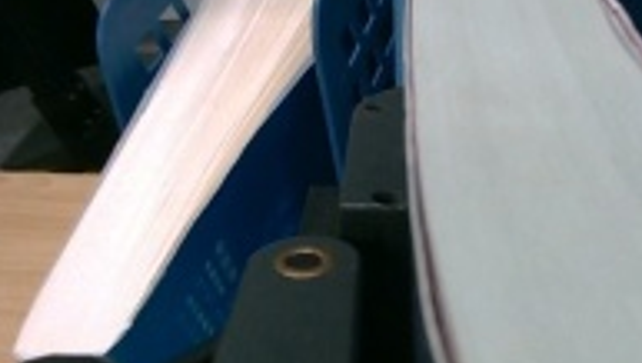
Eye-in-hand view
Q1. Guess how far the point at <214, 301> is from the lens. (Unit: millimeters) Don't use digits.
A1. Two hundred twenty-four millimetres

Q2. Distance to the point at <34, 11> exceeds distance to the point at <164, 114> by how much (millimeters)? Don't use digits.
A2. One thousand three hundred fifty-three millimetres

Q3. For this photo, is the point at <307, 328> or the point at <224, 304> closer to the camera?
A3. The point at <307, 328>

